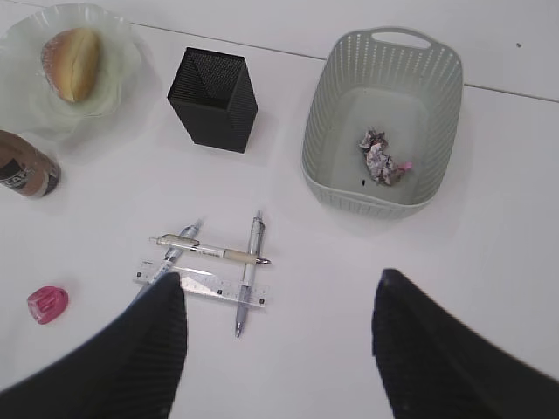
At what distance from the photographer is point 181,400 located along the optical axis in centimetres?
46.9

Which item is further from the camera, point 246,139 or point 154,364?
point 246,139

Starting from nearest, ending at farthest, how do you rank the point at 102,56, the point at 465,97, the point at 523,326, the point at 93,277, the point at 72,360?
the point at 72,360
the point at 523,326
the point at 93,277
the point at 465,97
the point at 102,56

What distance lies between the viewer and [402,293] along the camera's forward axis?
10.1cm

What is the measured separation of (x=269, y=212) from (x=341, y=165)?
0.110 meters

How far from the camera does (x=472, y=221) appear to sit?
508 mm

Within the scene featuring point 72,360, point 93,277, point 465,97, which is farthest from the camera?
point 465,97

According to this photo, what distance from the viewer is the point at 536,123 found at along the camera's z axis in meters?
0.546

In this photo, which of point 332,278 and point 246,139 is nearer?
point 332,278

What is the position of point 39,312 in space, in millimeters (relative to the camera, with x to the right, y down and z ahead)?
(-274, 135, 491)

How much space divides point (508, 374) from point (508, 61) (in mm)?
613

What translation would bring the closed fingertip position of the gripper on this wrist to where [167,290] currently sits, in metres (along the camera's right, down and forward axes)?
(-0.026, -0.002, -0.018)

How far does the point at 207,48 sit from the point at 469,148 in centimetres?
39.2

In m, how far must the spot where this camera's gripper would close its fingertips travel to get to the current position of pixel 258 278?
0.394

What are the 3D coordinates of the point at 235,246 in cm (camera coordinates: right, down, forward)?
(-5.6, 6.5, 52.4)

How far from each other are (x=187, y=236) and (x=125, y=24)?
12.54 inches

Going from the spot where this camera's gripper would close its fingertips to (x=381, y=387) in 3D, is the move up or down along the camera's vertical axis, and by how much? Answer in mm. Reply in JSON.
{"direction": "down", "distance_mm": 179}

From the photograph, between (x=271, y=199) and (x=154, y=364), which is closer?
(x=154, y=364)

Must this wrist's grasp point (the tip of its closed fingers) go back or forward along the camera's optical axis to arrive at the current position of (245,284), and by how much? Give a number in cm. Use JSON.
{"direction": "forward", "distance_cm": 37.5}

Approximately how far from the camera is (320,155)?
1.800ft

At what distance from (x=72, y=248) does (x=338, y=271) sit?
332 millimetres

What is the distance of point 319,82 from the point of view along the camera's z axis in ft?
1.618

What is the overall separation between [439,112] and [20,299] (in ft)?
1.838

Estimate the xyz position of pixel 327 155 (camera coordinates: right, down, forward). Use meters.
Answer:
(0.060, -0.048, 0.554)

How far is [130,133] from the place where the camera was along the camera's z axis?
0.596 metres

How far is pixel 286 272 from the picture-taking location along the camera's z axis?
0.506 meters

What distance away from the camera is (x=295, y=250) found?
51.5 cm
